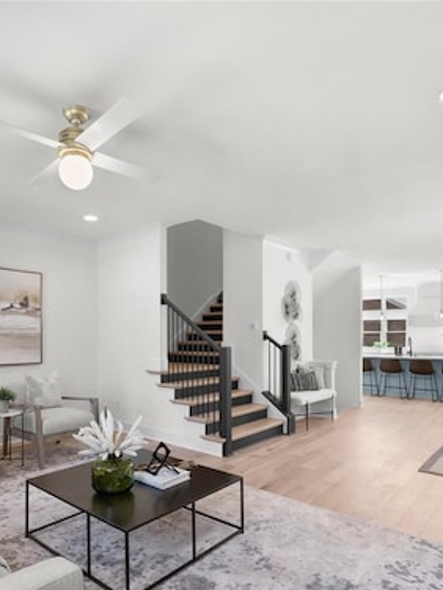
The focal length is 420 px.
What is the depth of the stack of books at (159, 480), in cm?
266.0
